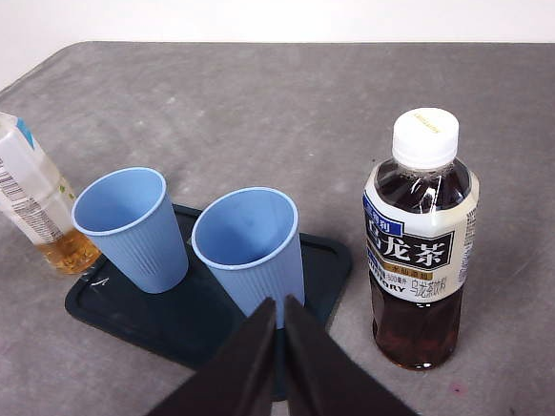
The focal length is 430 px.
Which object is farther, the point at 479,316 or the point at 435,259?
the point at 479,316

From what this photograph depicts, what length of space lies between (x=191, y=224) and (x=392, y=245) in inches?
12.00

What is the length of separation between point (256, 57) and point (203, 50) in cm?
12.5

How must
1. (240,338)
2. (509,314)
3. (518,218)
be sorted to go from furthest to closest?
(518,218) → (509,314) → (240,338)

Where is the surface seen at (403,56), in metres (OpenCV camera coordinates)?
(0.190, -0.228, 0.649)

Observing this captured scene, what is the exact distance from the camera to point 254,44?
0.78 m

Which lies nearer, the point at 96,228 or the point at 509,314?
the point at 509,314

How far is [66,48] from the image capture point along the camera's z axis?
3.077 ft

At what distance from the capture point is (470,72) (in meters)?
0.59

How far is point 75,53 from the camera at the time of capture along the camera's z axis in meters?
0.91

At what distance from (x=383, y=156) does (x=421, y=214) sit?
31.1 centimetres

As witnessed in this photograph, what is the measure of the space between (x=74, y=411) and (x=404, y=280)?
0.978 ft

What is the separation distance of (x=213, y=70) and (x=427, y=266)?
60.8cm

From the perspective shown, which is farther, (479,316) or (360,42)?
(360,42)

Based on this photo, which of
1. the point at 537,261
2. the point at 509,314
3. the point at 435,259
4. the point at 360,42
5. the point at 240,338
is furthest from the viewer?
the point at 360,42

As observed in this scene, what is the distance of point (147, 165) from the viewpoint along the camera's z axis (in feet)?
1.91

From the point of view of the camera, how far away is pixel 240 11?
74.6 centimetres

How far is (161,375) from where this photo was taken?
369 millimetres

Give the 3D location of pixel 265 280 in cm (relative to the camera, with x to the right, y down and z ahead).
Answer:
(-0.9, 5.3, 31.2)

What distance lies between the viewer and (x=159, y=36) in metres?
0.85

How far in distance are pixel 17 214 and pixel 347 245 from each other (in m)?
0.32

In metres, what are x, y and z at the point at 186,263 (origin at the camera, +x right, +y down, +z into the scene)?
(-0.093, 0.057, 0.437)

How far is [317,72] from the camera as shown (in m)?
0.67
